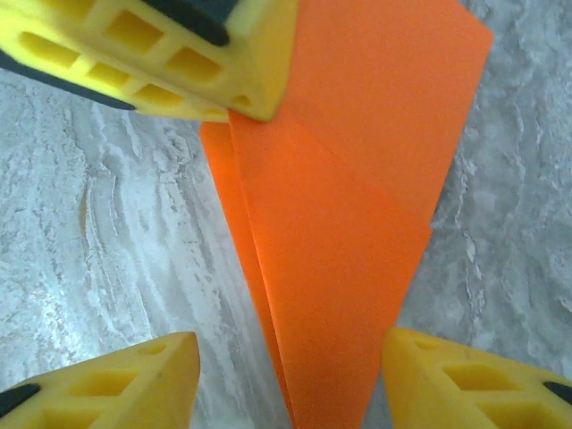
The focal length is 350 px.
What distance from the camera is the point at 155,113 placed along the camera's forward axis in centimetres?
9.4

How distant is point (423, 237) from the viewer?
4.97 inches

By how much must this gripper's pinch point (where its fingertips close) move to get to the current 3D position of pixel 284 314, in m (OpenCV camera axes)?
(-0.002, -0.006, 0.011)

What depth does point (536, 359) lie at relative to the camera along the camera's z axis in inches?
4.58

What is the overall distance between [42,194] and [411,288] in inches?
5.64

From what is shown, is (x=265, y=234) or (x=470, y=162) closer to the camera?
(x=265, y=234)

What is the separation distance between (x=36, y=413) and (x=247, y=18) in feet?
0.25

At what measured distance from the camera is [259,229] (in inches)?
4.10

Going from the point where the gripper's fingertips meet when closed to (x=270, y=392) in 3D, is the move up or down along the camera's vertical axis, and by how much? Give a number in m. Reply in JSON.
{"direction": "down", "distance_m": 0.023}

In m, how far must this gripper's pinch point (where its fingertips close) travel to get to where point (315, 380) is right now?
0.02

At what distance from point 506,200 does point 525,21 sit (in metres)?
0.09

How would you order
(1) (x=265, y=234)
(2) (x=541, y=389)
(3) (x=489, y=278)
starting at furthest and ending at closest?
(3) (x=489, y=278)
(1) (x=265, y=234)
(2) (x=541, y=389)

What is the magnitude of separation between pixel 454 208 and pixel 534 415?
8.6 cm

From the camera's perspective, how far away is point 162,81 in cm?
7.6

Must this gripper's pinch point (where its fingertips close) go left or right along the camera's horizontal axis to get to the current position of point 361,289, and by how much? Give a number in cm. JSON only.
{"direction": "right", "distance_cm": 2.3}

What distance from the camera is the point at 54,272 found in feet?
0.41

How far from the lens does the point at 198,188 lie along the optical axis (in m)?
0.14

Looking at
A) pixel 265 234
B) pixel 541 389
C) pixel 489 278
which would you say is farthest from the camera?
pixel 489 278

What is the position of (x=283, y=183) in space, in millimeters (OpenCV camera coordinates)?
(-1, -9, 106)

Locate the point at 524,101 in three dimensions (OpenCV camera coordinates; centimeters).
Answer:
(10.1, -4.8, 14.7)

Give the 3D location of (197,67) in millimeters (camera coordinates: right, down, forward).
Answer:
(-19, -31, 74)

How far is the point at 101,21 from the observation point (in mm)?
59

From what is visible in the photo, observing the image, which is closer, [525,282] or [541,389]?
[541,389]

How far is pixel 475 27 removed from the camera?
0.15 m

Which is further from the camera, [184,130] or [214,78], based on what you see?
[184,130]

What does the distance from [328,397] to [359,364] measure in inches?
0.55

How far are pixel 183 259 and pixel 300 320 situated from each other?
0.05 metres
